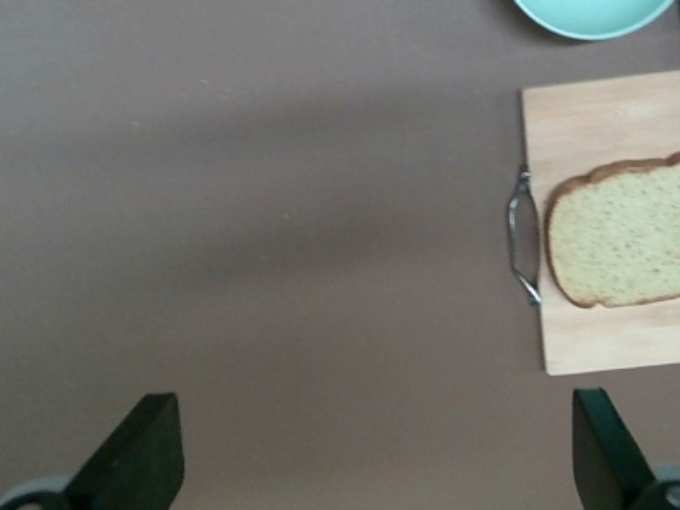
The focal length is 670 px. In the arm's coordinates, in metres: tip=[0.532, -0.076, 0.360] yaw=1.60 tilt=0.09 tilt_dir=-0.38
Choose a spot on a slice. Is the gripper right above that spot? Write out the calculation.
Slice: at (637, 231)
Going straight down, the gripper lands at: (420, 141)
Error right in the picture ≈ 0.167 m
Error up in the picture ≈ -0.070 m
Picture right, in the arm's axes = (cos(yaw), sin(yaw)) = (cos(1.60), sin(1.60)) = (-0.029, 1.000)
Picture up, in the arm's axes = (-sin(yaw), cos(yaw)) = (-1.000, -0.029)
Move = error right × picture right + error up × picture up = 0.167 × (-0.029, 1.000) + (-0.070) × (-1.000, -0.029) = (0.065, 0.169) m
Goal = tip + move = (0.532, -0.076) + (0.065, 0.169) = (0.597, 0.093) m
Distance to move = √(0.065² + 0.169²) = 0.181 m
Lined up (within 0.02 m)? 0.181 ≥ 0.02, so no
